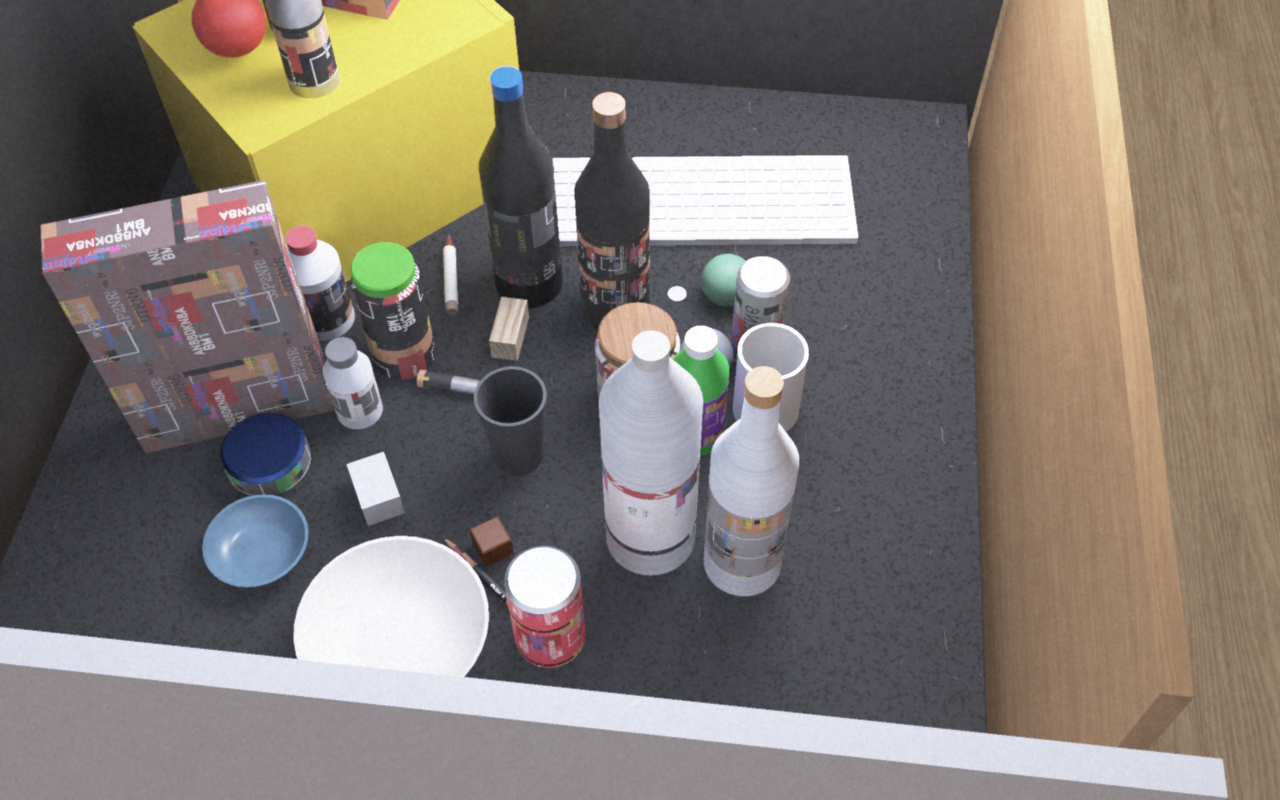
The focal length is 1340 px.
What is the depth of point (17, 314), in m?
1.395
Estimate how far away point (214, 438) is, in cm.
139.6
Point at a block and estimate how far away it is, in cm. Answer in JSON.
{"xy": [375, 488], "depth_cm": 132.1}
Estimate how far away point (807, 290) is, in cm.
150.4
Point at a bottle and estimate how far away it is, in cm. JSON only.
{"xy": [751, 492], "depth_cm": 113.5}
